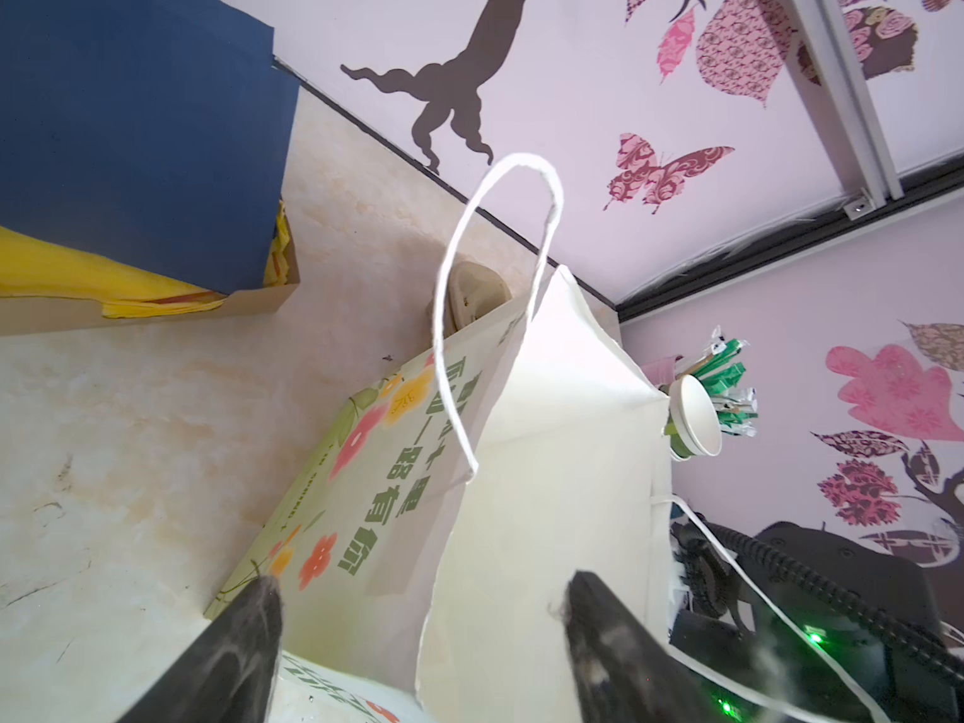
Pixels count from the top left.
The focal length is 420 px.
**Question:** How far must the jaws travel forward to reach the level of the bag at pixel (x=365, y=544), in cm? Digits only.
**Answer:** 7.3

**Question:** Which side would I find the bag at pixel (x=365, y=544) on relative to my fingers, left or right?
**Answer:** left

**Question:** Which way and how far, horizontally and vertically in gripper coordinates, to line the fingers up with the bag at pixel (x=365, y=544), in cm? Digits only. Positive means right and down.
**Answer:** [-2.3, 6.5]

